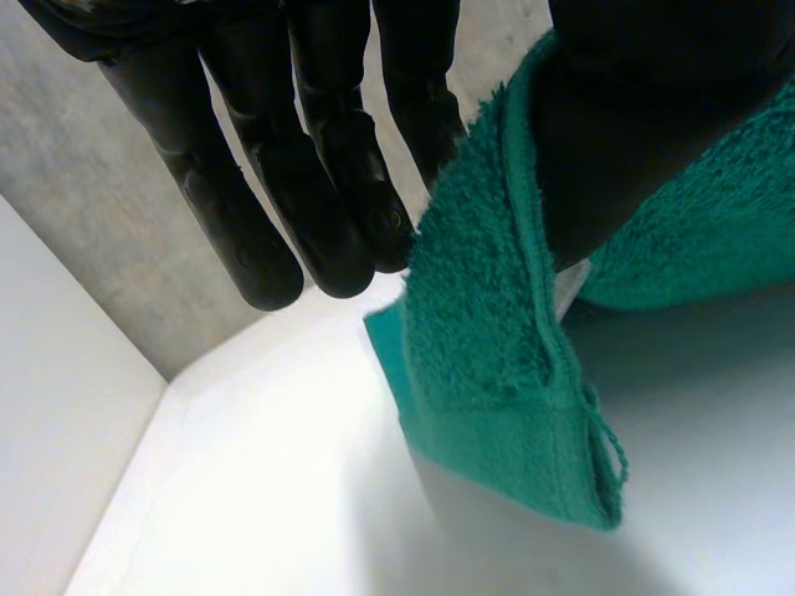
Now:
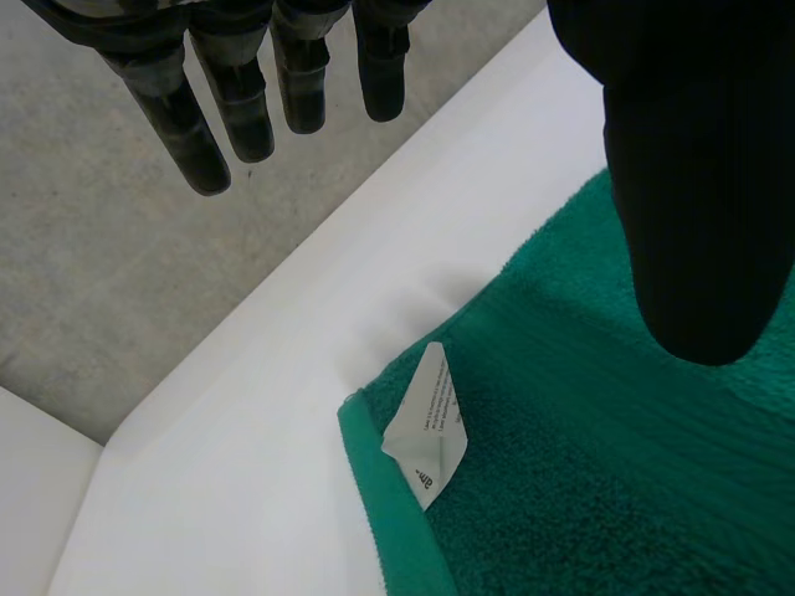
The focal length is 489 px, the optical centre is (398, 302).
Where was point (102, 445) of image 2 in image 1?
[168, 381]
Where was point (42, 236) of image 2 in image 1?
[168, 202]
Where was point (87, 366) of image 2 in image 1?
[172, 314]
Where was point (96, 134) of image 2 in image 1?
[229, 131]
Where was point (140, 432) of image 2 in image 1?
[206, 375]
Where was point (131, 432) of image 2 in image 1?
[196, 374]
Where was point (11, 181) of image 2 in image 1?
[158, 155]
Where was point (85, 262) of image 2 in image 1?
[193, 229]
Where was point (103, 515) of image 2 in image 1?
[172, 429]
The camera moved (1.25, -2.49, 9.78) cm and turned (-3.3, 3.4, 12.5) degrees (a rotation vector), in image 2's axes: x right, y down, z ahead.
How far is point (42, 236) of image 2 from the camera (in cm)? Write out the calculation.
In image 1: (168, 202)
Lens distortion: small
With the camera's turn undone = (168, 202) rotated by (3.3, -3.4, -12.5) degrees = (109, 227)
Parallax in x = 109 − 42 = 67 px
Pixels from centre = 109 − 398 = -289 px
Depth = (focal length × move right − pixels from centre × move ahead) / parallax = (489 × 1.25 − (-289) × 9.78) / 67 = (611.25 − (-2826.42)) / 67 = 3437.67 / 67 = 51.3 cm
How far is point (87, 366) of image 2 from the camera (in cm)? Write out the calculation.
In image 1: (172, 314)
Lens distortion: small
With the camera's turn undone = (172, 314) rotated by (3.3, -3.4, -12.5) degrees = (142, 339)
Parallax in x = 142 − 87 = 55 px
Pixels from centre = 142 − 398 = -256 px
Depth = (focal length × move right − pixels from centre × move ahead) / parallax = (489 × 1.25 − (-256) × 9.78) / 55 = (611.25 − (-2503.68)) / 55 = 3114.93 / 55 = 56.6 cm
